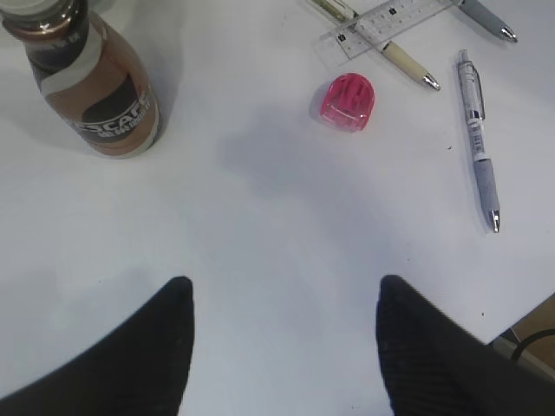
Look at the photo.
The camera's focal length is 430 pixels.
For alignment with the bottle @ [91, 77], how should the TCP move sideways and vertically in the tool frame?
1: right 98 mm, up 50 mm 2: left 98 mm, up 50 mm 3: left 98 mm, down 50 mm 4: right 98 mm, down 50 mm
Answer:
2
Fingertips: closer than 500 mm to the pink pencil sharpener @ [348, 106]?
1: No 2: Yes
Answer:
2
The bottle @ [91, 77]: how far in front of the fingers, along the direction the hand points?
1: 76 mm 2: 47 mm 3: 124 mm
Answer:
3
